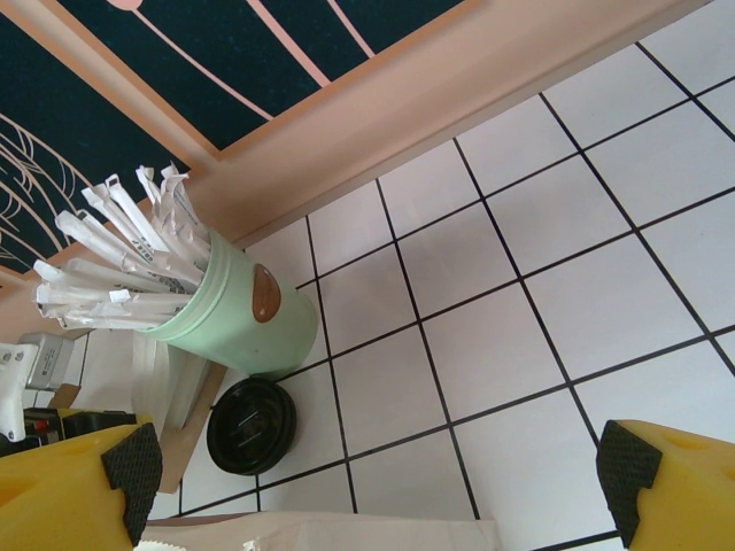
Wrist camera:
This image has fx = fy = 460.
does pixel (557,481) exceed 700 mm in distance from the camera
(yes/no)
No.
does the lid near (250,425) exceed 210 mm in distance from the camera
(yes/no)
Yes.
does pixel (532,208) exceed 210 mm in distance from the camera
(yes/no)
Yes.
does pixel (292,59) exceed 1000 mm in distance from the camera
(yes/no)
No.
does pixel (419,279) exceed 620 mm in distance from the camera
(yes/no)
No.
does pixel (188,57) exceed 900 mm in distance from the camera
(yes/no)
No.
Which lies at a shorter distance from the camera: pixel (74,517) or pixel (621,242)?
pixel (74,517)
